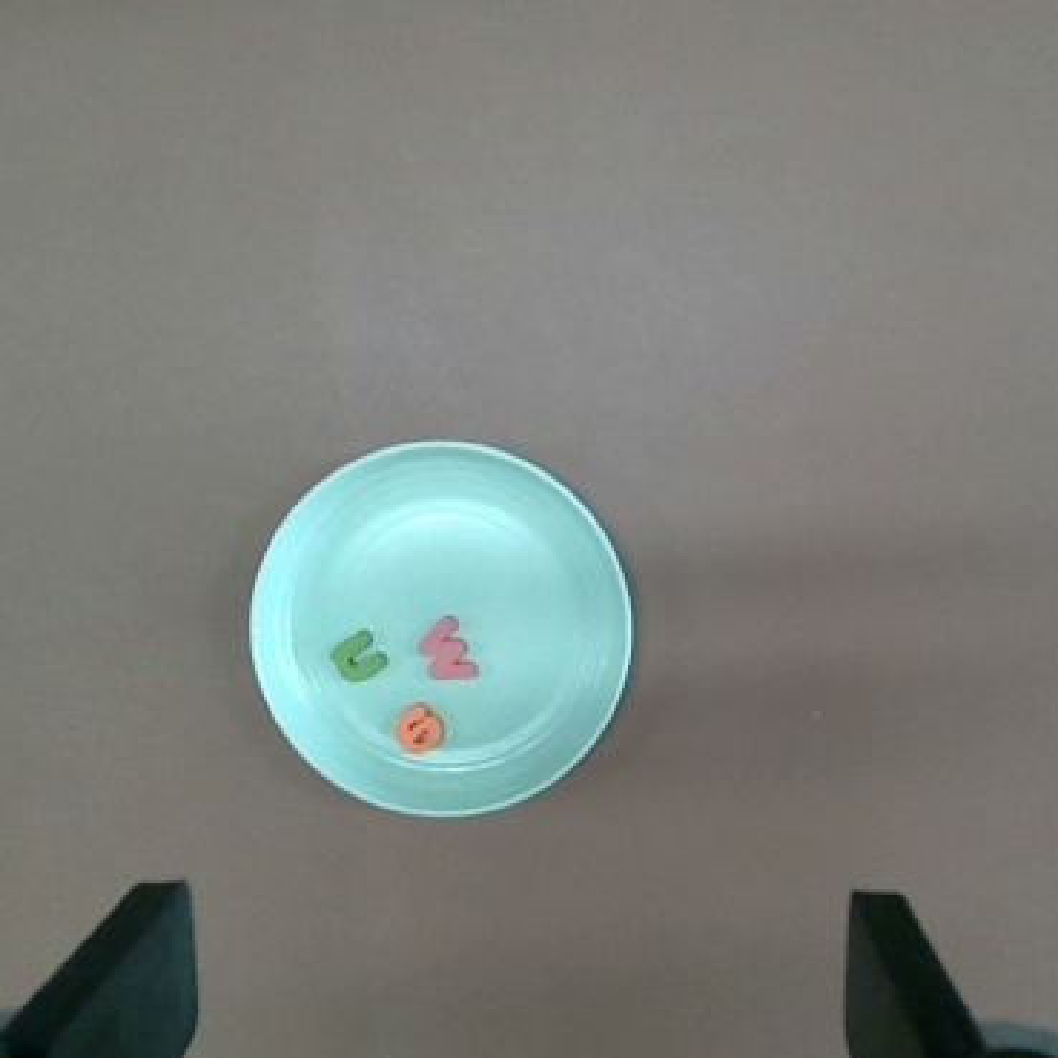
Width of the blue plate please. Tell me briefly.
Measured across, the blue plate comes to 19.6 cm.
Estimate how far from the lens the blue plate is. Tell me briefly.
Along the camera's viewing axis, the blue plate is 59.7 cm out.
